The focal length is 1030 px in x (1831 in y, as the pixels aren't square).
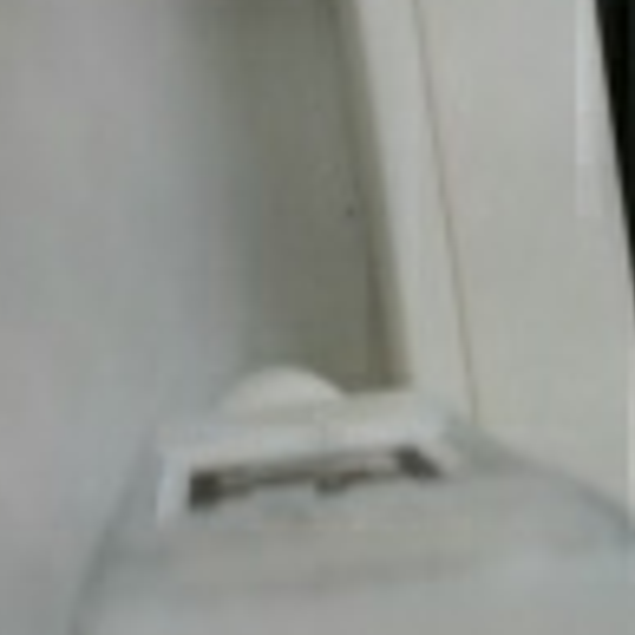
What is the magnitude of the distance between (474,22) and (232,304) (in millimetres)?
43

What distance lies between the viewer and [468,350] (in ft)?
0.412

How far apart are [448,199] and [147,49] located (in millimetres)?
48

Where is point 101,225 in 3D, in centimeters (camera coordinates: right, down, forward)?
(-3.1, -0.7, 14.8)

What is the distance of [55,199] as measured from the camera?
14.7 centimetres

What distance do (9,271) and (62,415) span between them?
0.014m

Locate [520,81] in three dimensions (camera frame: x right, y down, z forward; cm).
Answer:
(2.4, -1.6, 12.6)

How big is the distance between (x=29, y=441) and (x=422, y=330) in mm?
59

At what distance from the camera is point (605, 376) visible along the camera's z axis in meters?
0.127

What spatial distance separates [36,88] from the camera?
0.147m

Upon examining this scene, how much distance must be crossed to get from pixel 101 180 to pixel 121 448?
0.072 ft

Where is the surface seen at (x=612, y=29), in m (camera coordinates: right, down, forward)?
(0.043, -0.024, 0.155)

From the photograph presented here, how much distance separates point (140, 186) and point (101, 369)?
16 mm

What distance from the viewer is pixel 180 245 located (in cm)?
14.9

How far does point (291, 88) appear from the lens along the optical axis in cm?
14.9

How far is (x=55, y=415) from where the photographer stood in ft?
0.484

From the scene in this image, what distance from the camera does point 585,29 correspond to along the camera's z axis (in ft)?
0.413

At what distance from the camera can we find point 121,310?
0.148 meters

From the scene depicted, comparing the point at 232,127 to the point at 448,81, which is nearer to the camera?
the point at 448,81
